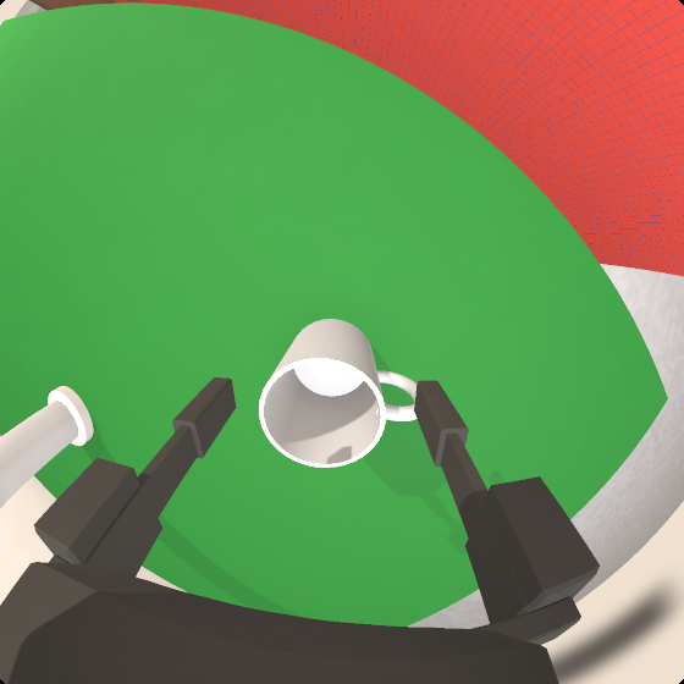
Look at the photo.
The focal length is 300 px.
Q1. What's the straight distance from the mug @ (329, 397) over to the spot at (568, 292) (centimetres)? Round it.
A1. Around 26 centimeters, point to point.

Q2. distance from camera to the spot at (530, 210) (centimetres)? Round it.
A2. Roughly 22 centimeters.

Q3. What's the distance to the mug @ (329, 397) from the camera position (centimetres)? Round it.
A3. I'd estimate 27 centimeters.

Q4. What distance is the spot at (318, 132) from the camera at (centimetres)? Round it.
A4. Around 21 centimeters.

